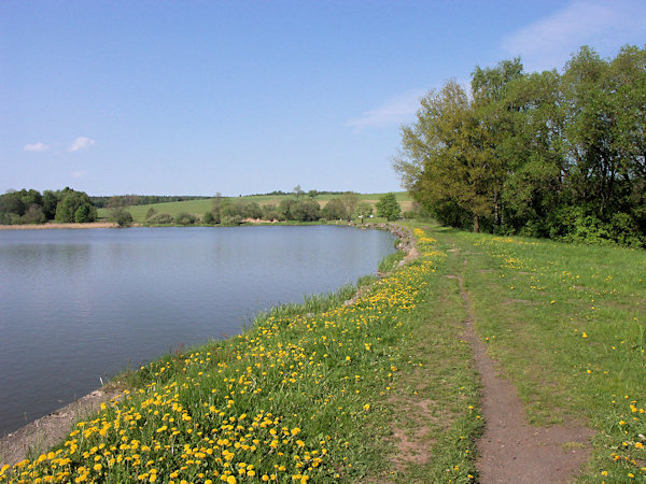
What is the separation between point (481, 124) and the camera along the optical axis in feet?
115

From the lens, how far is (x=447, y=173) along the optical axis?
36375mm

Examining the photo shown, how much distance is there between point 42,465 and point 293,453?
9.02 ft

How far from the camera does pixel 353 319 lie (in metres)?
9.04

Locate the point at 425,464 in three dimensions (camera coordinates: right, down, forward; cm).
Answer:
(108, 234, 429)

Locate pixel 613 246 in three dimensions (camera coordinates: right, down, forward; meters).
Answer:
(16.08, 0.27, 22.56)

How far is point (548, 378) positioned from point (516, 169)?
27.6 meters

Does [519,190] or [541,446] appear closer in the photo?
[541,446]

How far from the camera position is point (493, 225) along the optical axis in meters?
37.8

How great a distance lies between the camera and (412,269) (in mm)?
16812

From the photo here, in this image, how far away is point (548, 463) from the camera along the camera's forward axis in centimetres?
425

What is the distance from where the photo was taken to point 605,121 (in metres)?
22.1

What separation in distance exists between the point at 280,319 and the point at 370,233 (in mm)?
54363

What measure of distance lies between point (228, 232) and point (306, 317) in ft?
215

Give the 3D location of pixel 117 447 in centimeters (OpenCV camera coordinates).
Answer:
(-231, 233, 459)

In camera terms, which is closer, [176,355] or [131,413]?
[131,413]

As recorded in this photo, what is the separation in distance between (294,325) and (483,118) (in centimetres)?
2972

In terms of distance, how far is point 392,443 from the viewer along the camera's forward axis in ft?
15.4

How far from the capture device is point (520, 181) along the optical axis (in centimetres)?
2767

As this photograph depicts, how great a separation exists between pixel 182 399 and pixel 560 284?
11.6m

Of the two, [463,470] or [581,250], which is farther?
[581,250]

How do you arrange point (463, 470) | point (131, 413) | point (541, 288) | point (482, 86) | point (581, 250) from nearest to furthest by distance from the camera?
point (463, 470) < point (131, 413) < point (541, 288) < point (581, 250) < point (482, 86)

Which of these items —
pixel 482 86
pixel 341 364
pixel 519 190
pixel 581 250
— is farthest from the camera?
pixel 482 86
